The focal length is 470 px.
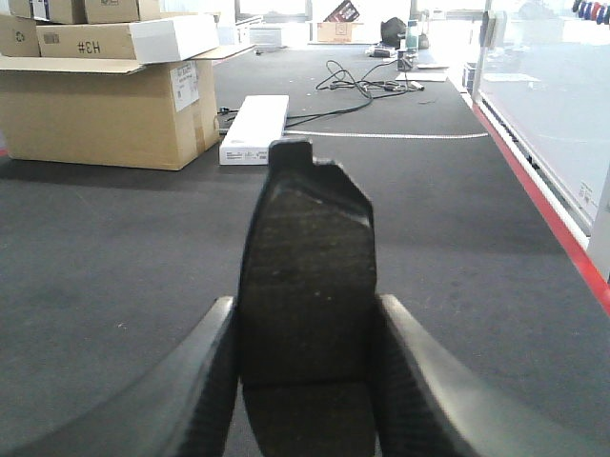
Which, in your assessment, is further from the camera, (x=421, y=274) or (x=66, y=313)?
(x=421, y=274)

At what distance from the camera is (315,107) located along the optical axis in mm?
1643

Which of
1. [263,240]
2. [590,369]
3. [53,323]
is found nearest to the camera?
[263,240]

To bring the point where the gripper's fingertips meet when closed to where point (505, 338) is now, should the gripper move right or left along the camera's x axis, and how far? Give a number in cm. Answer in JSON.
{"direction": "right", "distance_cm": 23.6}

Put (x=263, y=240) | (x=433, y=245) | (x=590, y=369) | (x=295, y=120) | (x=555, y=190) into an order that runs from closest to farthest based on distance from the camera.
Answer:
(x=263, y=240) < (x=590, y=369) < (x=433, y=245) < (x=555, y=190) < (x=295, y=120)

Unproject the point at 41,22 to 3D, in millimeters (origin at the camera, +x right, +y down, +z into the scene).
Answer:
(-554, -403, 999)

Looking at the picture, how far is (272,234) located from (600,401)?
502mm

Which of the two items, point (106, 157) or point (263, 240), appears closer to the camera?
point (263, 240)

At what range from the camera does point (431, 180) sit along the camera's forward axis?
100.9cm

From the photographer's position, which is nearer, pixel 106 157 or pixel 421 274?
pixel 421 274

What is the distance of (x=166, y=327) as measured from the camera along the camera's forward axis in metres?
0.587

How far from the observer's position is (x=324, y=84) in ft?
6.624

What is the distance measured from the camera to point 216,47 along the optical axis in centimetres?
112.4

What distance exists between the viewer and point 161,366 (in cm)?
8.1

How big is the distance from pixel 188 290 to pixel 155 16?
2.251ft

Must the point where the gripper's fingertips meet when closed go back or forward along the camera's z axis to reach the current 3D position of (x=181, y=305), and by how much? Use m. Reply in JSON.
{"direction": "forward", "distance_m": 0.506}

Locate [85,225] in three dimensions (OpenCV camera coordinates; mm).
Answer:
(-393, 21, 849)

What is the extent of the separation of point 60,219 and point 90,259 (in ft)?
0.607

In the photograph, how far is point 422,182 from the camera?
3.279ft

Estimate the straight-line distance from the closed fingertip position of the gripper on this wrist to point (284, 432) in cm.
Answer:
2.8

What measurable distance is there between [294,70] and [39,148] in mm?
1597

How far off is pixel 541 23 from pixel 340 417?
1.201m

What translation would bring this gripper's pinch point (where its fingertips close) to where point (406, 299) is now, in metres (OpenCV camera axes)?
(0.136, 0.085, 0.510)

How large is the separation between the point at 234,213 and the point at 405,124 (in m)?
0.740

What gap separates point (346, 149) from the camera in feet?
3.972

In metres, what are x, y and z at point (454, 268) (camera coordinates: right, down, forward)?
(0.220, 0.082, 0.695)

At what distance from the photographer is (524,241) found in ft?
2.515
